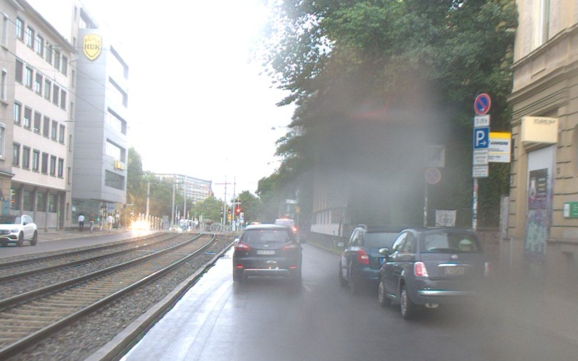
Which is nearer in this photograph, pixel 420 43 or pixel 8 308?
pixel 8 308

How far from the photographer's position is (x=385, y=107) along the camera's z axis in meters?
30.0

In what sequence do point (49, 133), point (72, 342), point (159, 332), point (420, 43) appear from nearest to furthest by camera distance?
point (72, 342), point (159, 332), point (420, 43), point (49, 133)

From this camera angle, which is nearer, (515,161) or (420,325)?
(420,325)

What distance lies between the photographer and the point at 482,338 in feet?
38.2

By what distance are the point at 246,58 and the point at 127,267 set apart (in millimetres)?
8937

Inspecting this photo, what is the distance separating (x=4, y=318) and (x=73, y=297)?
3.58 meters

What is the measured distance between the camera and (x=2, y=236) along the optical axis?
1746 inches

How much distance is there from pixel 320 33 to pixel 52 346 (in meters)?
25.6

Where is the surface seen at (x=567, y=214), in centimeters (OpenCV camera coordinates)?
(578, 68, 1803)

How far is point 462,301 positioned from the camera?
48.2 feet

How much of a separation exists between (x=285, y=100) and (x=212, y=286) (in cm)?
1643

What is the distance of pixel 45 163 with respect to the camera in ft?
244

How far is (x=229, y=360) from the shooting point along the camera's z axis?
9489mm

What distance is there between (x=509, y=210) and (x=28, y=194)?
183 ft

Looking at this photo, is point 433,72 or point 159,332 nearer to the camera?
point 159,332

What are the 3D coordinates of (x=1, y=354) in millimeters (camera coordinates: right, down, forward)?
(-2974, 1721, 8833)

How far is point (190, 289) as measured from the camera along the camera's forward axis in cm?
1940

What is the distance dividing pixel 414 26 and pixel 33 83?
52106 millimetres

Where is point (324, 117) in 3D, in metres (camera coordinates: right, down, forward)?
(1.42, -2.39, 34.71)

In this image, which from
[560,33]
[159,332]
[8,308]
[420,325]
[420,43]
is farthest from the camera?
[420,43]

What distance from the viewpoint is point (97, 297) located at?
17058mm

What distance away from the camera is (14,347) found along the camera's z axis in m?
10.3
